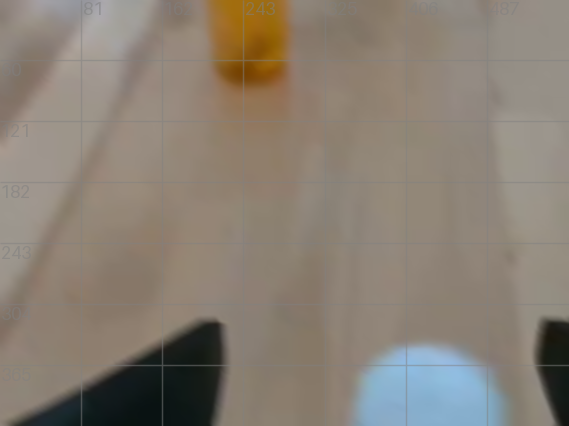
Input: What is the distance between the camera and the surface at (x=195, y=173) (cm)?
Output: 25.1cm
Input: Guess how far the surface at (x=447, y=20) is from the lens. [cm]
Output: 33.5cm
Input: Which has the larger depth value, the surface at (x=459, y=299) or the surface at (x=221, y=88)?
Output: The surface at (x=221, y=88)
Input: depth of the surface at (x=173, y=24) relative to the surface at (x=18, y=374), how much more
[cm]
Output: 14.2cm
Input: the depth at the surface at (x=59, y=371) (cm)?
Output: 18.9cm
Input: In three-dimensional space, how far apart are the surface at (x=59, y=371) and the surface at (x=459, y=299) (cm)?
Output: 14.7cm
